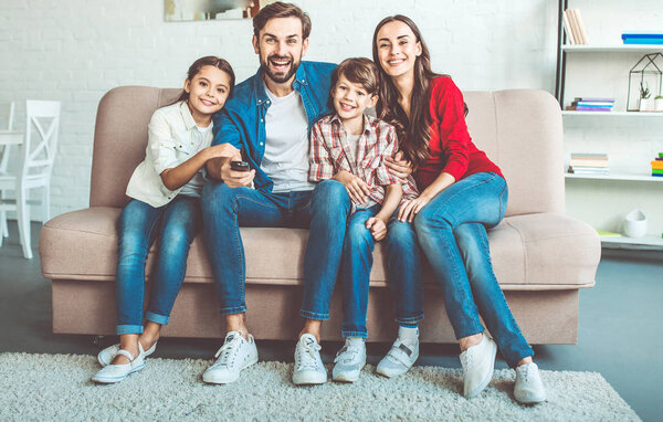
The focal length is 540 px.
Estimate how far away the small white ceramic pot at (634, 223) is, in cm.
319.9
